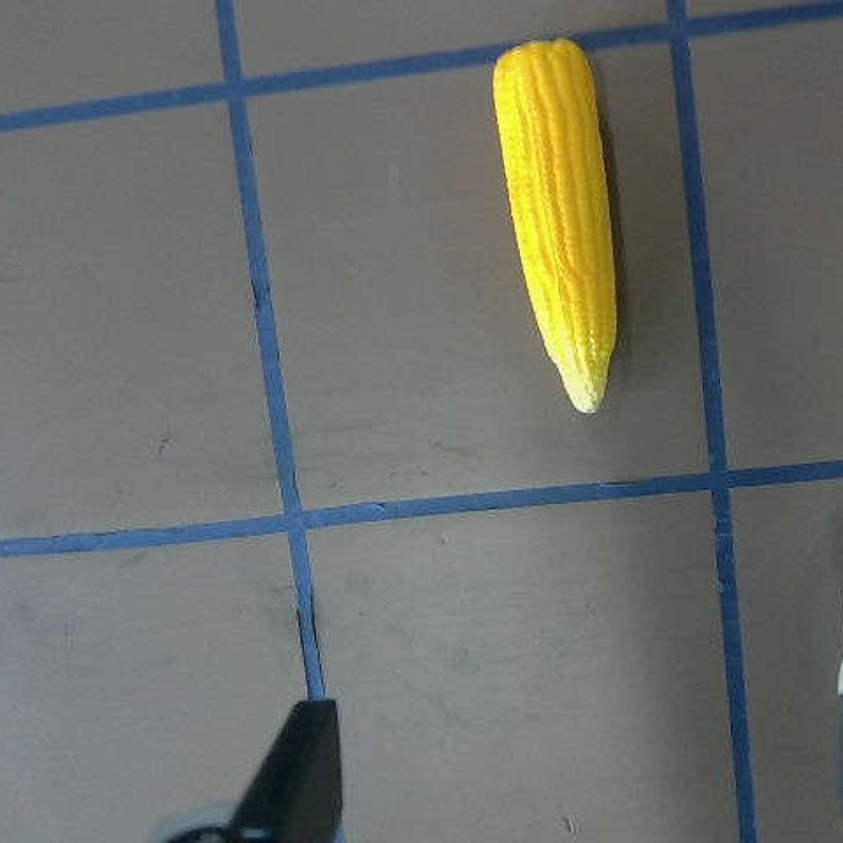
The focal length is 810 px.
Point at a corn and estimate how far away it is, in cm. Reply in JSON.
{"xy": [541, 79], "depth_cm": 39.8}
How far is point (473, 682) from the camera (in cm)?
46.7
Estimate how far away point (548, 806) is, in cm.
47.2
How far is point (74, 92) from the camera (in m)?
0.45
